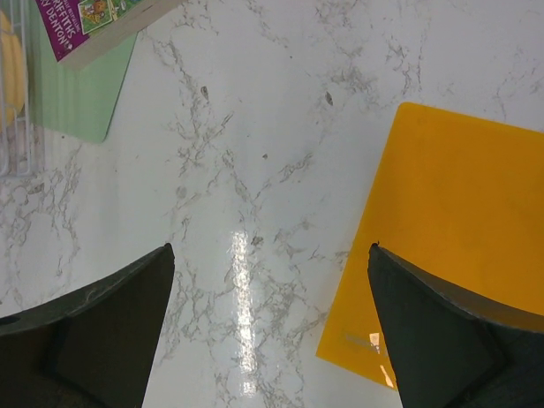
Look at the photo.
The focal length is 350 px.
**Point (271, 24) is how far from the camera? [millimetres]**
340 millimetres.

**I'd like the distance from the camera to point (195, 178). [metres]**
About 0.355 metres.

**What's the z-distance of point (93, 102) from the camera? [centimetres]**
Depth: 39.1 centimetres.

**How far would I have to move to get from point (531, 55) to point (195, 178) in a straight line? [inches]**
12.4 inches or so.

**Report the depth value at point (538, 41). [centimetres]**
27.9 centimetres, roughly.

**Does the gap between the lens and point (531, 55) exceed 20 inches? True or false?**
false

